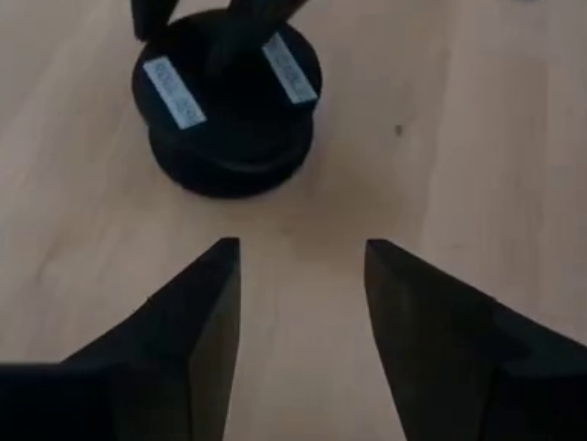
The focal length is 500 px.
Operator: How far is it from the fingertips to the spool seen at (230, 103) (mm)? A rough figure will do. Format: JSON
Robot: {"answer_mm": 78}
